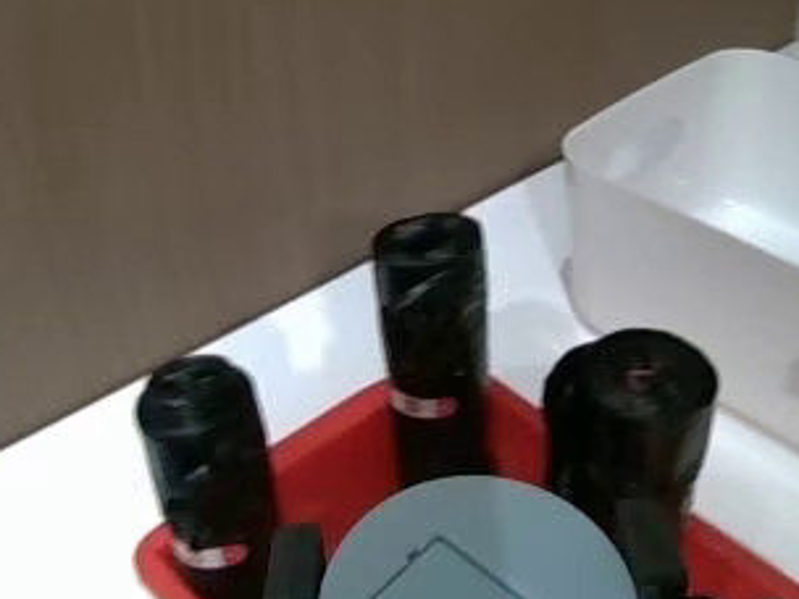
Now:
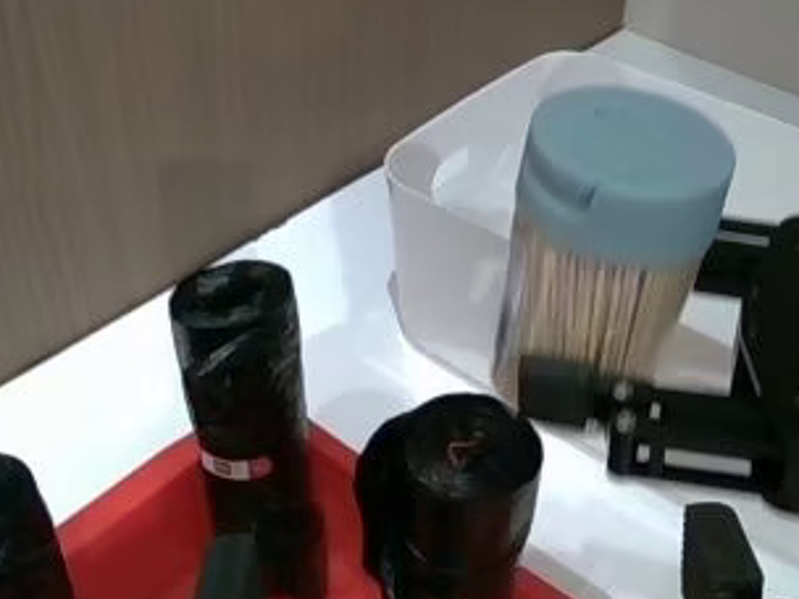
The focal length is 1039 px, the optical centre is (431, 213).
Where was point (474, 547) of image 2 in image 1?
[652, 467]
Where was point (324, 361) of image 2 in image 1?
[500, 336]
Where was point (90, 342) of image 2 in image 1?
[284, 312]
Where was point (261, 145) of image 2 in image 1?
[444, 136]
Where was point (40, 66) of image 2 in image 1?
[255, 50]
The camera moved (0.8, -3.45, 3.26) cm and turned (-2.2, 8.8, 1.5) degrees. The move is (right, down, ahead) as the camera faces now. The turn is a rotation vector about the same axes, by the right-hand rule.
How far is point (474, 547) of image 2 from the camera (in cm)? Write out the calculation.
In image 1: (652, 467)
Lens distortion: small
With the camera's turn undone = (652, 467) rotated by (2.2, -8.8, -1.5) degrees = (494, 417)
Shift in y = 417 - 547 = -130 px
Pixels from centre = 417 - 213 = 204 px
Depth = (focal length · move down - pixels from centre · move ahead) / shift = (1039 · (-3.45) - 204 · 3.26) / (-130) = (-3584.55 - 665.04) / (-130) = -4249.59 / (-130) = 32.7 cm
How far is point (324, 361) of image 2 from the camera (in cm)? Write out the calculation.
In image 1: (500, 336)
Lens distortion: small
With the camera's turn undone = (500, 336) rotated by (2.2, -8.8, -1.5) degrees = (343, 296)
Shift in y = 296 - 361 = -65 px
Pixels from centre = 296 - 213 = 83 px
Depth = (focal length · move down - pixels from centre · move ahead) / shift = (1039 · (-3.45) - 83 · 3.26) / (-65) = (-3584.55 - 270.58) / (-65) = -3855.13 / (-65) = 59.3 cm
